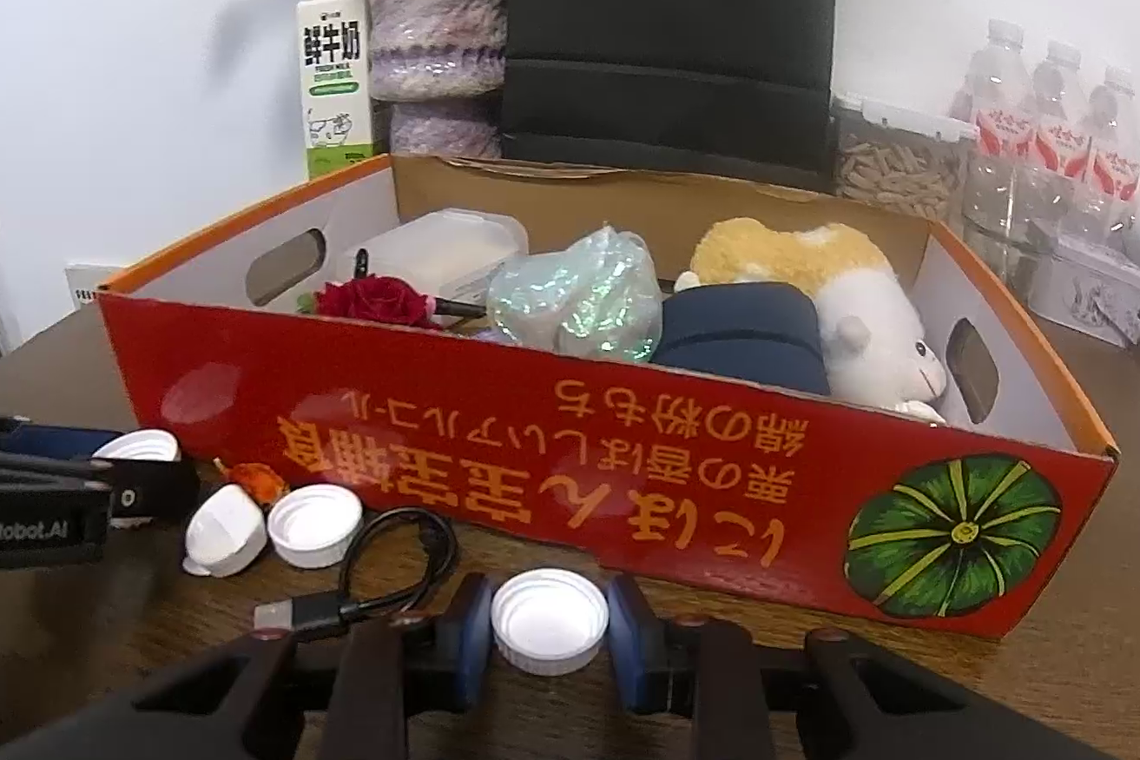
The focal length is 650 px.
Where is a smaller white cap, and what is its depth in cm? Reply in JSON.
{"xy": [227, 538], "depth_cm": 17.9}
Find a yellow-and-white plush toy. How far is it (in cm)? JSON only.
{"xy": [878, 362], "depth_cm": 23.2}
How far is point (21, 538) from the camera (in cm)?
11.1
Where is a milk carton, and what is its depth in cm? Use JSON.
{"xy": [332, 16], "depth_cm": 49.2}
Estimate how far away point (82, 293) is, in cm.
99.5
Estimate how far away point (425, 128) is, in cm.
51.5
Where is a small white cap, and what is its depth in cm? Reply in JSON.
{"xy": [550, 617], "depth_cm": 13.6}
